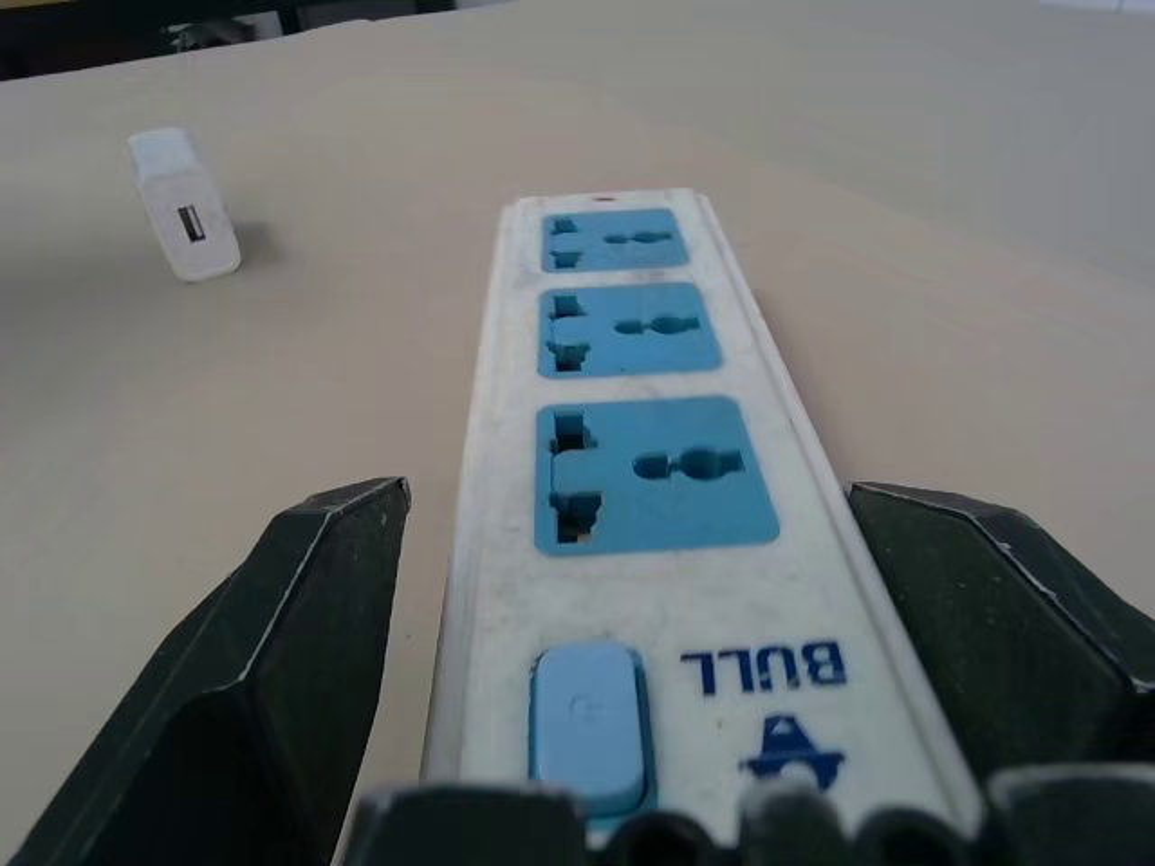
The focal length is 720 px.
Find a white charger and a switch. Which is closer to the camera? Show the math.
White charger: pixel (174, 181), depth ≈ 22.5 cm
Switch: pixel (587, 738), depth ≈ 6.7 cm
Comparison: 6.7 < 22.5
Answer: switch
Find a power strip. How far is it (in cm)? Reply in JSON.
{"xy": [672, 632], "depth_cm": 7.8}
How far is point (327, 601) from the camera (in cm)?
7.1
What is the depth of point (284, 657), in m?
0.062
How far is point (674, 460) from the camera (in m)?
0.099
